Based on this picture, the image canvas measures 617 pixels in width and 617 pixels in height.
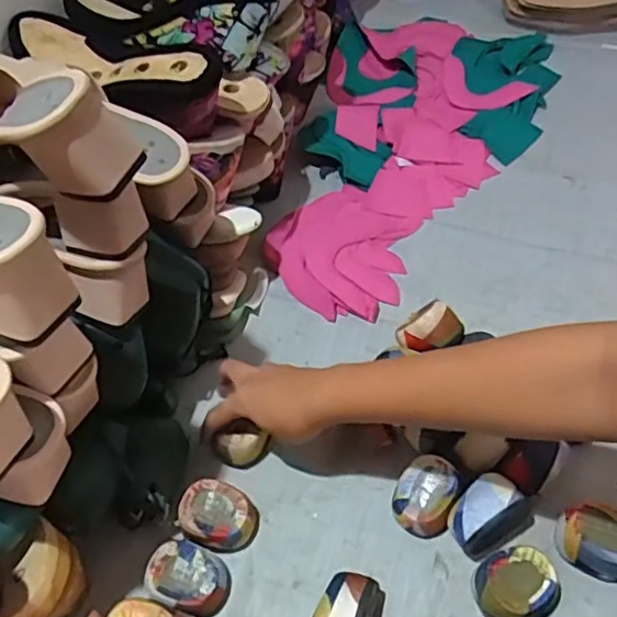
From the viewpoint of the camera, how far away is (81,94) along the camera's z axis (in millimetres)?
347

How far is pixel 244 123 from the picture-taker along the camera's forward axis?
0.600 metres

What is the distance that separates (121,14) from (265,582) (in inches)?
21.78

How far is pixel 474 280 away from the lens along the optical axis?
2.209 ft

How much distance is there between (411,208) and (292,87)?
0.705 ft

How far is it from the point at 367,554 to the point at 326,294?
0.831 feet

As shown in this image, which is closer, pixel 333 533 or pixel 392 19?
pixel 333 533

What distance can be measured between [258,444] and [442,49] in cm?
61.0

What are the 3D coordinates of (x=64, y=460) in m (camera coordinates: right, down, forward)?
(-0.166, 0.102, 0.444)

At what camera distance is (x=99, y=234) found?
1.468 ft

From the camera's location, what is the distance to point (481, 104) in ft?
2.624

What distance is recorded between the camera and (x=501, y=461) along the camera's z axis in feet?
1.747

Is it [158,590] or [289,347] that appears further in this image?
[289,347]

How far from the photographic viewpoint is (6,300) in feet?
1.093

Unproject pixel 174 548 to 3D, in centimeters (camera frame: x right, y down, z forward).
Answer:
(-10.6, 18.9, 52.0)

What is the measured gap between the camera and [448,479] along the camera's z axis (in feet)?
1.720

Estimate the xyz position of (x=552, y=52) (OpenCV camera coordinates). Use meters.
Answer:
(0.343, -0.360, 0.867)

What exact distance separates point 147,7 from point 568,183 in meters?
0.506

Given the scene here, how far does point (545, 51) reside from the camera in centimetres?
84.5

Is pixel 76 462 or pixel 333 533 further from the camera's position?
pixel 333 533

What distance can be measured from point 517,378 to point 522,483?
0.175 m

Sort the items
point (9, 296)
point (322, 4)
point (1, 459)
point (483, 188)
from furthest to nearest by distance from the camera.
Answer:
1. point (322, 4)
2. point (483, 188)
3. point (1, 459)
4. point (9, 296)

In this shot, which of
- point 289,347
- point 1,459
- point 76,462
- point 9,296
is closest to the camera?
point 9,296
